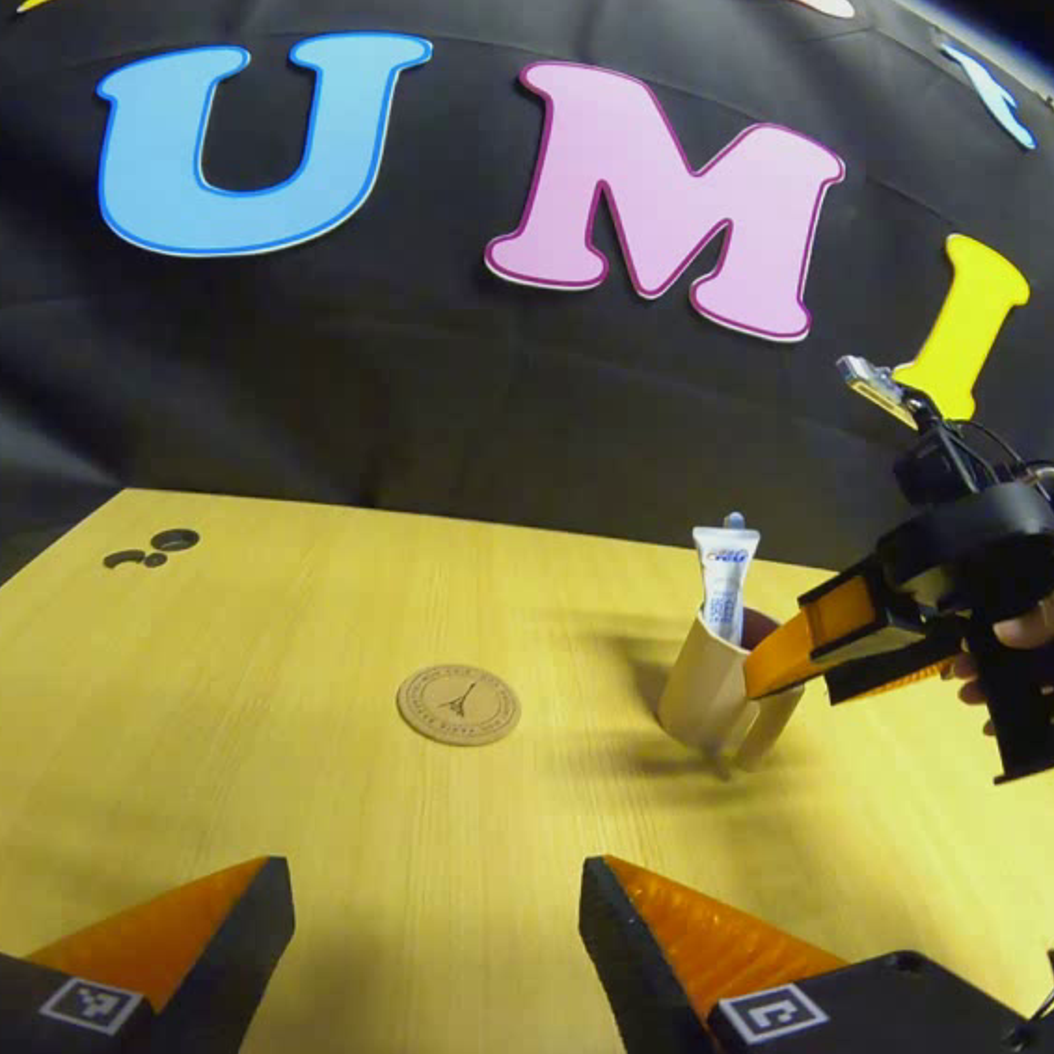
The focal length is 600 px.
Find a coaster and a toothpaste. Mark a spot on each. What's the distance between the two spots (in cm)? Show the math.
Coaster: pixel (459, 704), depth ≈ 43.1 cm
Toothpaste: pixel (725, 574), depth ≈ 40.0 cm
Difference in the image plane ≈ 22.2 cm
Depth difference = 43.1 − 40.0 = 3.1 cm
Distance = √(difference in the image plane² + depth difference²) = √(22.2² + 3.1²) = 22.4 cm
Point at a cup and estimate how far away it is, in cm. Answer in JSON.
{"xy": [710, 686], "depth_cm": 39.4}
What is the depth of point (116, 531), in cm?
58.5
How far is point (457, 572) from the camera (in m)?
0.60
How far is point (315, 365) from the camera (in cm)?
55.4
